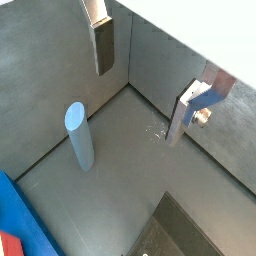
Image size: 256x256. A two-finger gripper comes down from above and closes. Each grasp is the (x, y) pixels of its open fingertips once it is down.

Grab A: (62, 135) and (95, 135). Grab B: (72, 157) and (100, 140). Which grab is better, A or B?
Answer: A

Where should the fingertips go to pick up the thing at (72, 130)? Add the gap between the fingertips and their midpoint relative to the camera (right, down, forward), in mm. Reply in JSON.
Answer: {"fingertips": [[64, 131], [94, 131]], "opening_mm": 50, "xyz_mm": [-75, 3, 260]}

